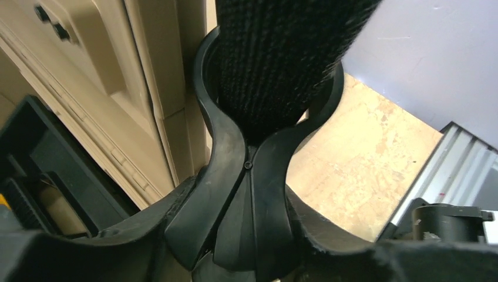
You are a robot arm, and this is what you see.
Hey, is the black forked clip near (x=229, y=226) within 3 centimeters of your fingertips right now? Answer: no
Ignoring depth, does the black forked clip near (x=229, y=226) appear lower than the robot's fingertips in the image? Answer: yes
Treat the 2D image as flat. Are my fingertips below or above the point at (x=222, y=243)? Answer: above
